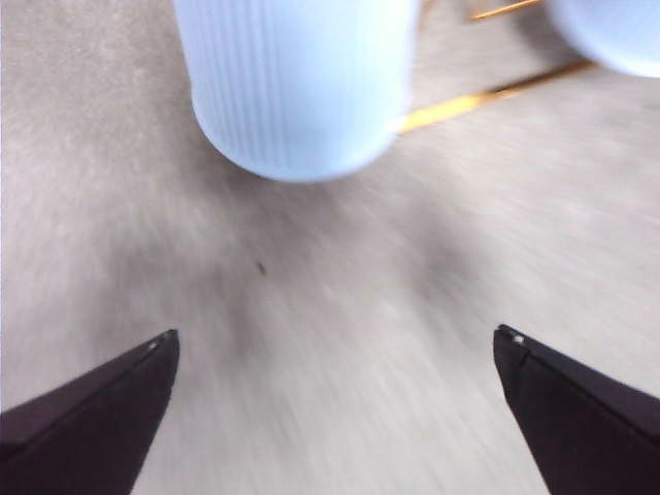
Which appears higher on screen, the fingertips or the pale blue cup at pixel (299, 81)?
the pale blue cup at pixel (299, 81)
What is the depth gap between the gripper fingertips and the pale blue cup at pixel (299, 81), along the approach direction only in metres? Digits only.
0.032
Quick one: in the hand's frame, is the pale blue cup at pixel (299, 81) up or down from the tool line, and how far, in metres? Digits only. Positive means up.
0.069
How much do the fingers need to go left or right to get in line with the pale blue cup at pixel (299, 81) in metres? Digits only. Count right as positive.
-0.011
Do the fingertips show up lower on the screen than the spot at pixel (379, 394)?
no
